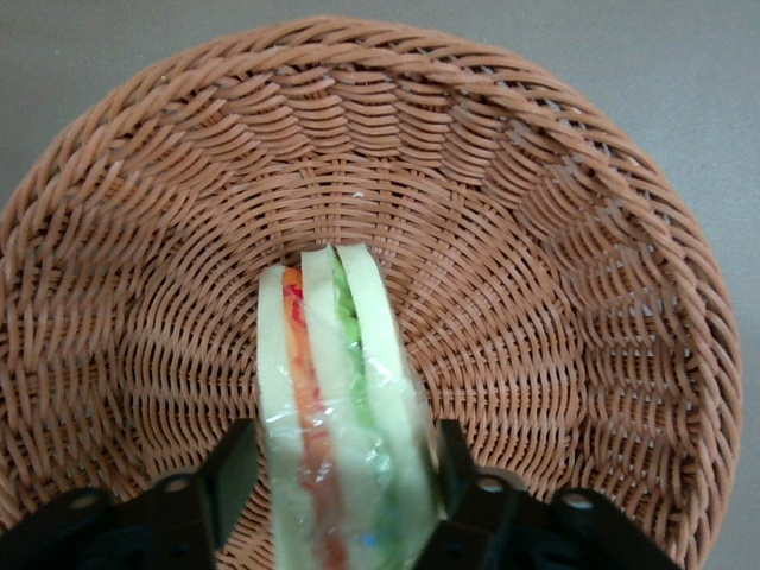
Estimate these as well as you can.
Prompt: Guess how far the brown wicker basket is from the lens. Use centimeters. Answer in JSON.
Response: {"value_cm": 20.2}

